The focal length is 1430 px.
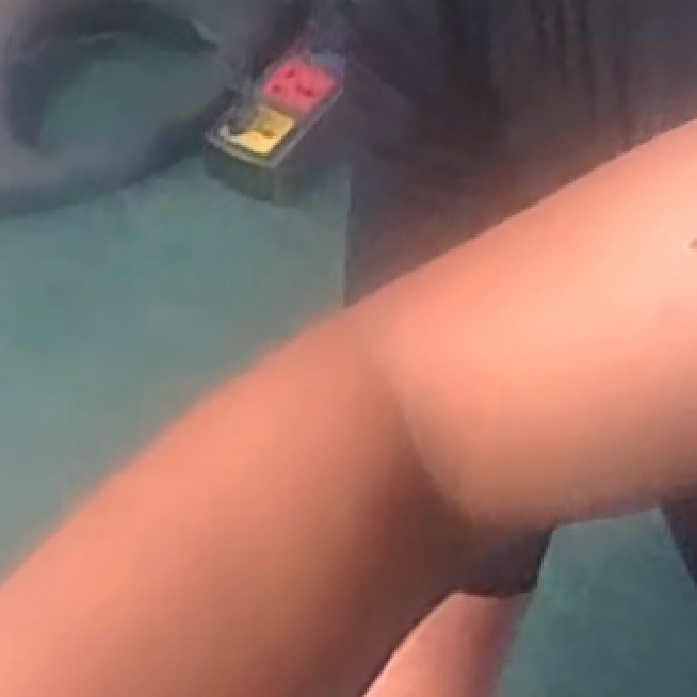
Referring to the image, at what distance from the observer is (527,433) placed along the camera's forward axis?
334 millimetres

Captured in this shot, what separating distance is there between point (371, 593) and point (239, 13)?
856 millimetres

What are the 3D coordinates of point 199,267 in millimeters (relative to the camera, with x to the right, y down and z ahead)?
(-109, -59, 1042)

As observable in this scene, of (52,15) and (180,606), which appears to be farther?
(52,15)

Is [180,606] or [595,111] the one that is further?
[595,111]

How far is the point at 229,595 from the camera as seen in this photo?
31.5 centimetres

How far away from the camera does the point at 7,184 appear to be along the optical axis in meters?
1.030

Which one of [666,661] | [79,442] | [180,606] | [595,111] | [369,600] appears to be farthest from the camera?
[595,111]

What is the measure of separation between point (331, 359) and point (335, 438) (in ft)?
0.097

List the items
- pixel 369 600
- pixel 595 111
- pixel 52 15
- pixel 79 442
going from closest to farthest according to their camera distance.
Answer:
pixel 369 600
pixel 79 442
pixel 52 15
pixel 595 111

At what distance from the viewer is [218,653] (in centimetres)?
31.3

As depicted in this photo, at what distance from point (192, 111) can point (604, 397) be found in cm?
81.1

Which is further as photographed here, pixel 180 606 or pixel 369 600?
pixel 369 600

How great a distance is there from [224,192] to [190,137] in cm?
5.5

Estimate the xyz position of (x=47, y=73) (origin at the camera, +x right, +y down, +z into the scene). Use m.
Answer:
(-0.227, -0.207, 1.061)

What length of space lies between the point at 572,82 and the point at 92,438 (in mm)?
502

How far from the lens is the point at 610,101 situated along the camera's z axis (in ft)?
3.877

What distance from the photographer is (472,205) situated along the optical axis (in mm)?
1152

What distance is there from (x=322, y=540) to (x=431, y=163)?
812 millimetres

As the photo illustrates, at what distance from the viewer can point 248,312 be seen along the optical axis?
1.034 m

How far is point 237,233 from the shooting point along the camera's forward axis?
3.455 ft

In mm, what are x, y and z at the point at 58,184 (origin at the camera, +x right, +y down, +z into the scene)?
(-214, -121, 1041)

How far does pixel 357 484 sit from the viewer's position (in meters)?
0.334
